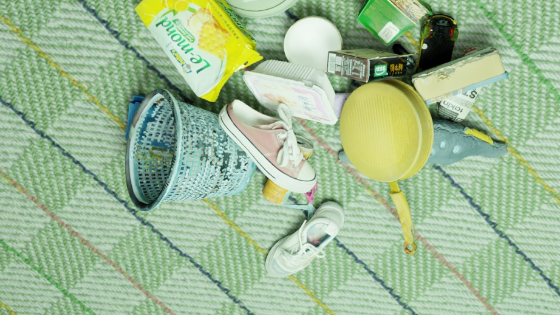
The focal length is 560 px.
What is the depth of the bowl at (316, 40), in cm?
109.1
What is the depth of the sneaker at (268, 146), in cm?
106.7
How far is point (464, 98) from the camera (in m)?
1.083
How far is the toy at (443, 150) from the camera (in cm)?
113.6
